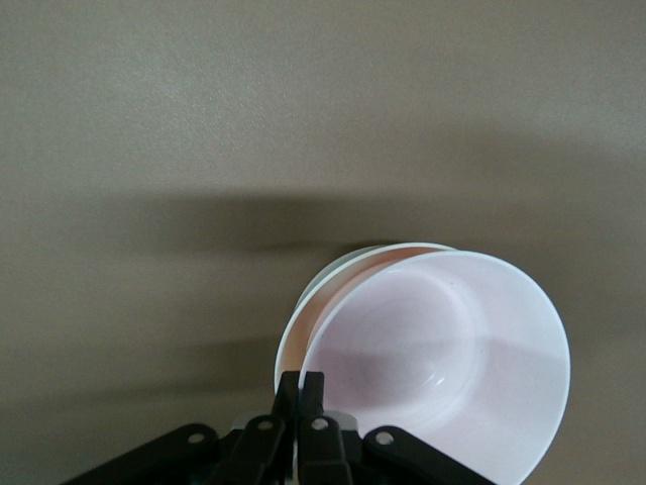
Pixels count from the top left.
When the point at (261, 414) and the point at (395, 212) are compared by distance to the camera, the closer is the point at (261, 414).
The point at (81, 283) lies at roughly 18.9 cm from the camera.
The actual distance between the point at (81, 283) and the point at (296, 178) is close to 11.7 cm.
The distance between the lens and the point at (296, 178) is 19.8 cm.
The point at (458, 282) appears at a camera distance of 19.1 cm.
